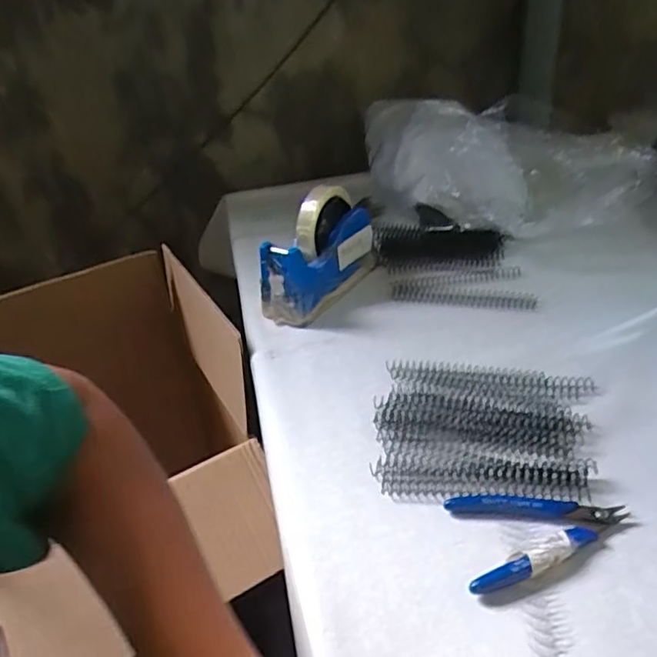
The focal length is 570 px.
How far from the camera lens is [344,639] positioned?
0.34 meters

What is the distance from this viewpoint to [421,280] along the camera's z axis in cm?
67.3

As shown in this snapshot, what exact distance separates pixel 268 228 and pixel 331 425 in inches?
17.23

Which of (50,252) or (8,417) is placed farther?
(50,252)

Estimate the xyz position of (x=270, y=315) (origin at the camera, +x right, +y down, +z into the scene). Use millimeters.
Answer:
(-64, -14, 630)

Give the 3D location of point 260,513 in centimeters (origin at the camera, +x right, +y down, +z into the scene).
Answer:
(-7.5, 20.4, 62.7)

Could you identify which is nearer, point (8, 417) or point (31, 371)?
point (8, 417)

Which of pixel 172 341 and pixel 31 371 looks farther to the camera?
pixel 172 341

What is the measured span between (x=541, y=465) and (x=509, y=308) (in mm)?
226

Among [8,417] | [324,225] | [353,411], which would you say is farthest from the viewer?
[324,225]

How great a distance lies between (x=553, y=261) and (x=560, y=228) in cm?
4.6

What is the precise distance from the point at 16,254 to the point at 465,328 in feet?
2.76

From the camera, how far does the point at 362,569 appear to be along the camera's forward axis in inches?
14.82

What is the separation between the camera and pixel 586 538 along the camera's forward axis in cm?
37.9

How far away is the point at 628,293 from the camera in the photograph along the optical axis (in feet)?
2.01

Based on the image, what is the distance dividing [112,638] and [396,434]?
32.8 cm

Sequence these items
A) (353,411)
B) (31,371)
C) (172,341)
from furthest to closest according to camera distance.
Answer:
(172,341) → (353,411) → (31,371)

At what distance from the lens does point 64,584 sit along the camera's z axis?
53.4 centimetres

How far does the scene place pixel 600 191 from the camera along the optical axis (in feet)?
2.09

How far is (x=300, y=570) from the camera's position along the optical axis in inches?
15.17

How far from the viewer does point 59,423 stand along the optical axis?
0.30m

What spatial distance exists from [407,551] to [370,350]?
0.22 m

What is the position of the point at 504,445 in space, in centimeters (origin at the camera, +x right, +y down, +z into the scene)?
(14.0, 9.3, 45.3)
